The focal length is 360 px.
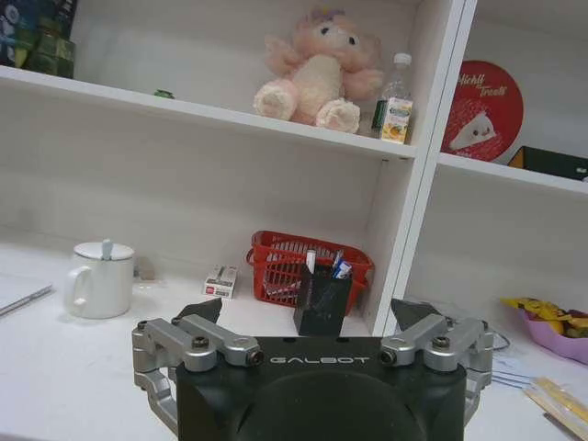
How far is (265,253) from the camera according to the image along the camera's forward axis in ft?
2.27

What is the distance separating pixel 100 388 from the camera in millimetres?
392

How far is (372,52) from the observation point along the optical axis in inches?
29.18

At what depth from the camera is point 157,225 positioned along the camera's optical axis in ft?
2.86

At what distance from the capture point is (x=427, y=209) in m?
0.86

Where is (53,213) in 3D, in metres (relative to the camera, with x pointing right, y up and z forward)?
(-0.578, 0.023, 0.874)

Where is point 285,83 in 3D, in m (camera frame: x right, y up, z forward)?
(-0.009, 0.254, 0.653)

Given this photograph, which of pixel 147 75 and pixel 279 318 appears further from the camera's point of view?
pixel 147 75

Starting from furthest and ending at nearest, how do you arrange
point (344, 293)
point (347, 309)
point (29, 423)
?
point (347, 309) > point (344, 293) > point (29, 423)

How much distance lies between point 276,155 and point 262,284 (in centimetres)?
30.8

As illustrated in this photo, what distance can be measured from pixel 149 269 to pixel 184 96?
400 mm

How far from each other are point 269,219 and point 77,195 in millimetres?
469

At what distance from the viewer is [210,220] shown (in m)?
0.87

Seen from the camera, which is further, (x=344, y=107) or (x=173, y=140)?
(x=173, y=140)

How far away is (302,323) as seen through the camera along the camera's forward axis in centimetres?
60.6

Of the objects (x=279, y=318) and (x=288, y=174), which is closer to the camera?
(x=279, y=318)

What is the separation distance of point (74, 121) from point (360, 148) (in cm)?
67.3

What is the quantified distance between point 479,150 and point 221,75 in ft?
1.93

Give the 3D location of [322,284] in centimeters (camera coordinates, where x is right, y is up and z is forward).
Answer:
(5.5, -10.2, 59.9)

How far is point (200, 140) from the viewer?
0.84 meters

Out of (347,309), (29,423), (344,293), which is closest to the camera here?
(29,423)

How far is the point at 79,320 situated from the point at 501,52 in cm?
98.2

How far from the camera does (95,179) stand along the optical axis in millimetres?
859
